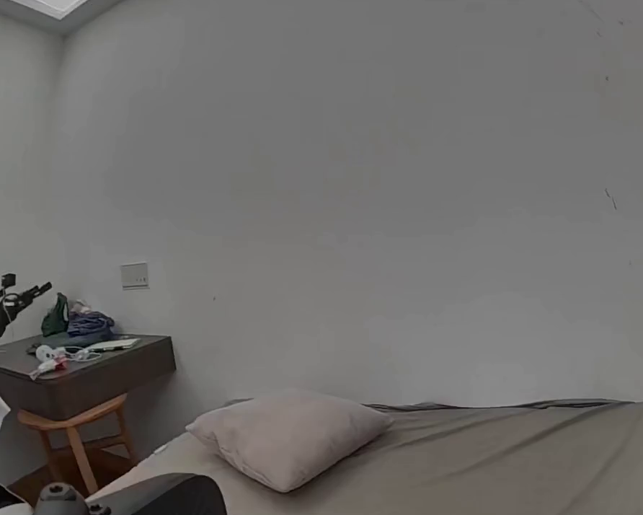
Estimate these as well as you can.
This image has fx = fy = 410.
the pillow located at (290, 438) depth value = 35.8 in.
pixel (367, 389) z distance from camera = 51.6 in.
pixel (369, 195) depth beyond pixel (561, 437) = 15.9 in.
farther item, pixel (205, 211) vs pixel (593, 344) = Pixel (205, 211).
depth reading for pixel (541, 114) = 41.4 in.
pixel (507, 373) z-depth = 44.4 in.
